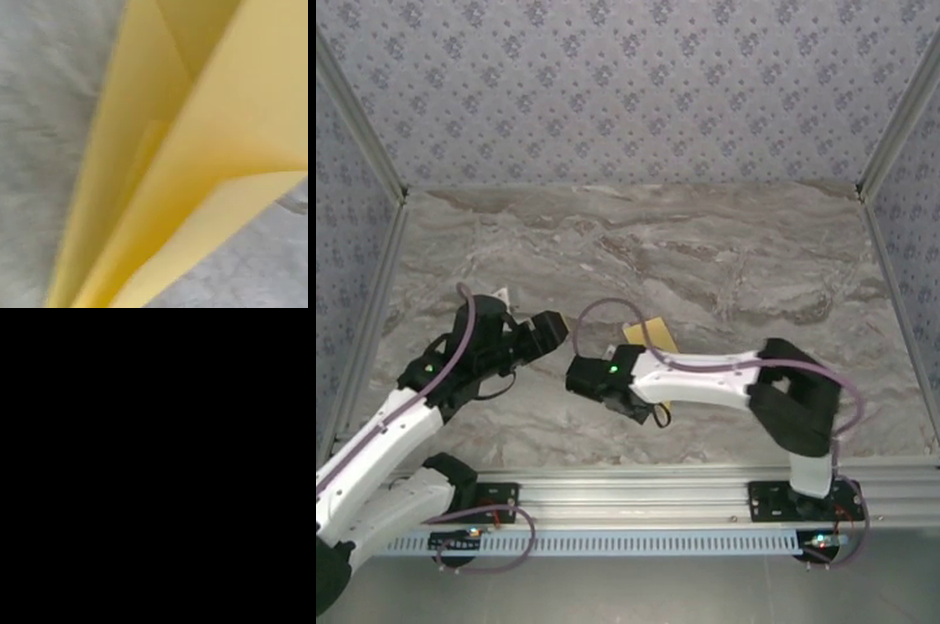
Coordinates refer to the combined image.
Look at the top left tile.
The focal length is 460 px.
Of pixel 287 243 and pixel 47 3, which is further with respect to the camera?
pixel 287 243

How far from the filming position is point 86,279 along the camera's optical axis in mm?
136

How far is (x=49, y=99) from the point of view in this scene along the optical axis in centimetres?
12.0

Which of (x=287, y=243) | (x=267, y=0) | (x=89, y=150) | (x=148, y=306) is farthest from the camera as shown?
(x=287, y=243)

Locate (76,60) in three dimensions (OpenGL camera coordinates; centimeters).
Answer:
(-2.0, 2.5, -12.1)

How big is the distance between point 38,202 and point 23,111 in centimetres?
2.6

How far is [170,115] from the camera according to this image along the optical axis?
5.33 inches

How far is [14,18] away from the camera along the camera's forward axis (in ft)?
0.36

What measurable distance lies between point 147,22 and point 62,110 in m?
0.03

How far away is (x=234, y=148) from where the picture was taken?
0.13m

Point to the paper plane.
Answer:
[263,100]

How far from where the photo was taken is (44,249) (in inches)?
5.18

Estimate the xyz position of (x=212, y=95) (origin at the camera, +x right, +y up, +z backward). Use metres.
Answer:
(0.015, 0.015, -0.116)

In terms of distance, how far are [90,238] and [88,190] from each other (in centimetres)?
1.5

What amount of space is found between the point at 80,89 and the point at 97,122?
0.01 metres

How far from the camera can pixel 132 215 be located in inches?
4.74

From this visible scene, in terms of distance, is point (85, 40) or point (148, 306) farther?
point (148, 306)

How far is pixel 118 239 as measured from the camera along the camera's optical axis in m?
0.12
